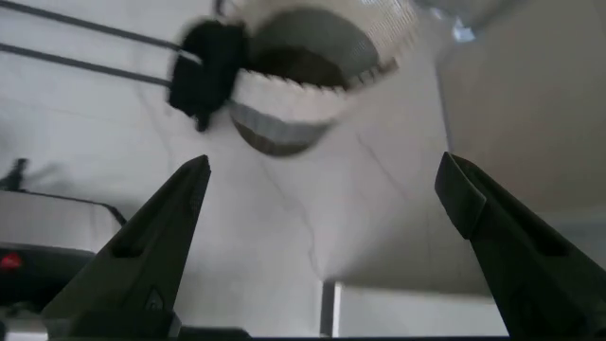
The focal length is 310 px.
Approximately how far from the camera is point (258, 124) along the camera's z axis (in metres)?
0.78

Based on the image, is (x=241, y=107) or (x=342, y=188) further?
(x=342, y=188)

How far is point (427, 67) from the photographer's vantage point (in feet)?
4.58

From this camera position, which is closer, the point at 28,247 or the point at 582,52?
the point at 28,247

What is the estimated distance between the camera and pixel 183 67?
552mm

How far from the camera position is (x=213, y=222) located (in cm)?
88.9

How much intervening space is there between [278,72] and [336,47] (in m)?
0.20

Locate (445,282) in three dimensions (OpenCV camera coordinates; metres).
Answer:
(0.517, 0.399, 1.077)

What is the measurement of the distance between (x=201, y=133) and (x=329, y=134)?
0.44m

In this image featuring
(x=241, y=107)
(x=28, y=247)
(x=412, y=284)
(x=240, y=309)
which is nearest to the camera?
(x=28, y=247)

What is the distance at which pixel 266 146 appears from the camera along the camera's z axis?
3.005 feet

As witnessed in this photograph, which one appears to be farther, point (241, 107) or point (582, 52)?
point (582, 52)

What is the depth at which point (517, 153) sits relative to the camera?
3.341ft

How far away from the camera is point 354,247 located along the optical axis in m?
1.00

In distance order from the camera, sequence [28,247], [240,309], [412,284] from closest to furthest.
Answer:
1. [28,247]
2. [240,309]
3. [412,284]

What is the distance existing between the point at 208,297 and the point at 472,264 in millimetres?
951

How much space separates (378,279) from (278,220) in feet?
1.26

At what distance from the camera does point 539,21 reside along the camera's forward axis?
1032 millimetres

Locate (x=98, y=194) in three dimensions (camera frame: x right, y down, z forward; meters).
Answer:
(-0.545, 0.064, 0.815)

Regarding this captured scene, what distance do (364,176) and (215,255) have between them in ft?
1.86

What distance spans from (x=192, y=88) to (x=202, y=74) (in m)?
0.04

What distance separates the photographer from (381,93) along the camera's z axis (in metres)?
1.24

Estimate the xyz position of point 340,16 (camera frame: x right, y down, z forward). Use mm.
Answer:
(112, -435, 852)
